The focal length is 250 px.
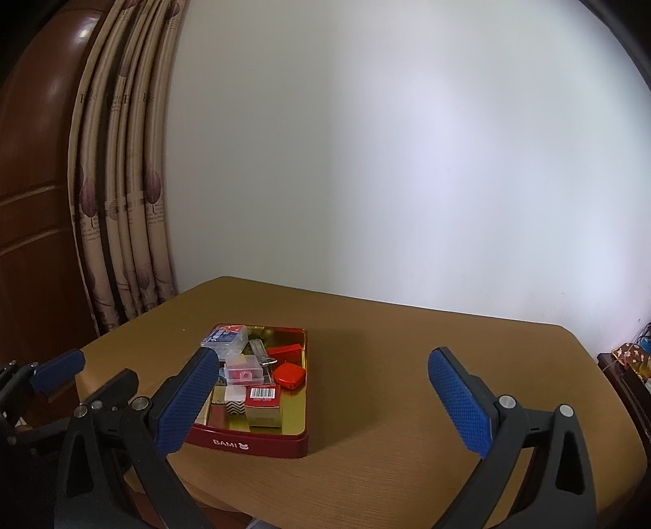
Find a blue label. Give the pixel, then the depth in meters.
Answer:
(226,339), 0.385 meters

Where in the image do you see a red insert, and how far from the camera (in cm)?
[243, 369], 33.6 cm

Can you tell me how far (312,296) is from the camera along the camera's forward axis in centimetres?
67.4

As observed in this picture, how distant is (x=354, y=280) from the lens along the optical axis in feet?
2.184

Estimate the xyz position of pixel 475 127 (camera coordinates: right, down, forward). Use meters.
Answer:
(0.344, -0.350, 0.432)

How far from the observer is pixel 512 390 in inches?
12.06

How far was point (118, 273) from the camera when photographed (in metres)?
0.694

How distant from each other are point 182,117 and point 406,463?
3.761 feet

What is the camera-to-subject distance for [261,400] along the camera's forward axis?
28.5cm

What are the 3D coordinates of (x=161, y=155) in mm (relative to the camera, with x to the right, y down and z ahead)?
(-672, -492, 757)

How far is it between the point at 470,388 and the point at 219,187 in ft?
2.745

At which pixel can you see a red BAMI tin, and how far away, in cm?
(252, 442), 22.5 cm

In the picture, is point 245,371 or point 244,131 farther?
point 244,131

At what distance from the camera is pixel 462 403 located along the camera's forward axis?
0.243 feet

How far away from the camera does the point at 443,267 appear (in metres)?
0.570

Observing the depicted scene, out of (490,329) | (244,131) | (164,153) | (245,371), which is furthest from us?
(164,153)

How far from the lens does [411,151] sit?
509 millimetres

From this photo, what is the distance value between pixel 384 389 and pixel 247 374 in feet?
0.682

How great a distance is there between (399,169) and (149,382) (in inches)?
26.41

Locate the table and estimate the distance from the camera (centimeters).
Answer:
(407, 387), 35.2 centimeters

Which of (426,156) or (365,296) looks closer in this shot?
(426,156)
